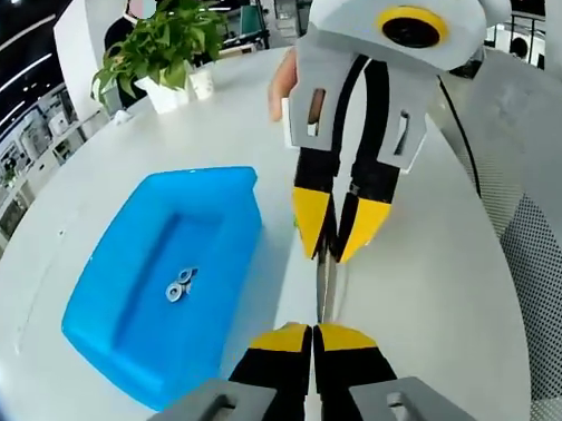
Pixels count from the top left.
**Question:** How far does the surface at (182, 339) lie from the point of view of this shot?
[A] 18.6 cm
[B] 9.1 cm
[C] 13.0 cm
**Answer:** [B]

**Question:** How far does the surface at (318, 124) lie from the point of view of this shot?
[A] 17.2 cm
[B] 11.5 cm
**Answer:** [B]

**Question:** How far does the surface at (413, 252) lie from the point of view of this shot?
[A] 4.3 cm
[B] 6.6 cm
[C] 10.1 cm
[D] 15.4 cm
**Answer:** [D]

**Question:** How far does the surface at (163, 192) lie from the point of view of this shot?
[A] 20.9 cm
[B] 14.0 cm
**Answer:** [A]

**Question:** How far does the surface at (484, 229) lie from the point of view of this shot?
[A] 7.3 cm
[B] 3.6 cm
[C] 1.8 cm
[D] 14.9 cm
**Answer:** [D]

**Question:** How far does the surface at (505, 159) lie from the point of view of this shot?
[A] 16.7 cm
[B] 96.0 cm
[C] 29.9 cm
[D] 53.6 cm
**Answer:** [A]

